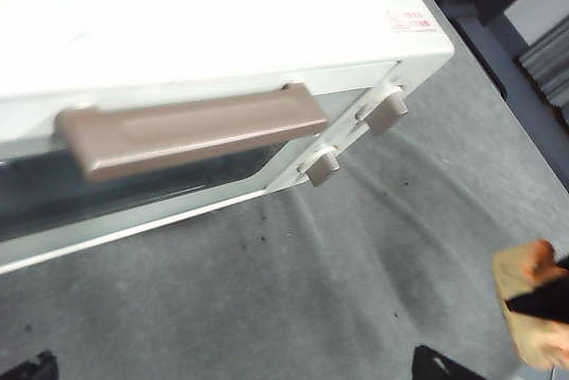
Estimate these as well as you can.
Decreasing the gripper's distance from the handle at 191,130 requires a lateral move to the left.
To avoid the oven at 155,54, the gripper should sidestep right.
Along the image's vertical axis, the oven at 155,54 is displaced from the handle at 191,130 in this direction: up.
